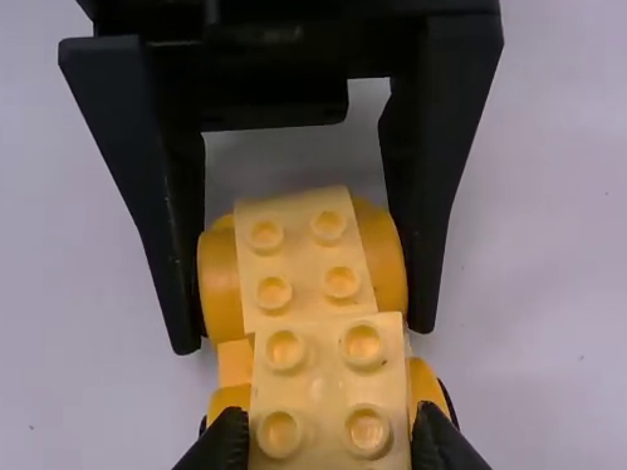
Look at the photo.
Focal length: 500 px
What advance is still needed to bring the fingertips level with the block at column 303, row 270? To be level with the block at column 303, row 270, the gripper must still advance 36 mm.
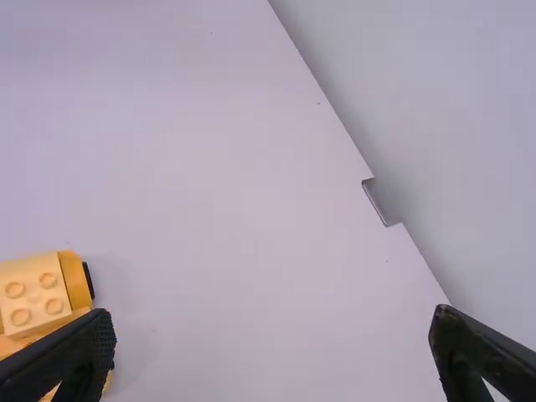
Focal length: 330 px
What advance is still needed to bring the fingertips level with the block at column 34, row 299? To be level with the block at column 34, row 299, the gripper must still advance 73 mm.
